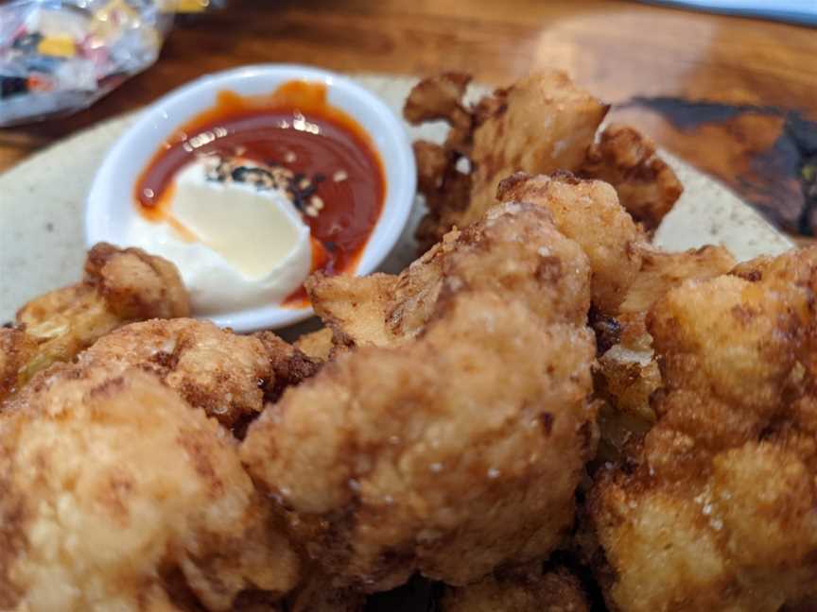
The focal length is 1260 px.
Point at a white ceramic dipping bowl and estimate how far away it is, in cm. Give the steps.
Location: (252, 81)
Edge pixels: (96, 175), (411, 161)
Apparent size = √((411 - 96)² + (175 - 161)²) = 315 px
Actual size ≈ 7.7 cm
Depth = focal length · actual size / apparent size = 1260 · 7.7 / 315 = 30.8 cm
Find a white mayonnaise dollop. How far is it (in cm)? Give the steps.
Location: (229, 242)
Edge pixels: (136, 215), (308, 272)
Apparent size = √((308 - 136)² + (272 - 215)²) = 181 px
Actual size ≈ 4.2 cm
Depth = focal length · actual size / apparent size = 1260 · 4.2 / 181 = 29.2 cm
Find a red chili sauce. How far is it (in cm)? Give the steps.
Location: (289, 147)
Edge pixels: (178, 128), (382, 198)
Apparent size = √((382 - 178)² + (198 - 128)²) = 216 px
Actual size ≈ 5.4 cm
Depth = focal length · actual size / apparent size = 1260 · 5.4 / 216 = 31.5 cm
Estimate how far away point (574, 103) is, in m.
0.25
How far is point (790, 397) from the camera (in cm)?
19.7
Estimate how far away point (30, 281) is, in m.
0.30
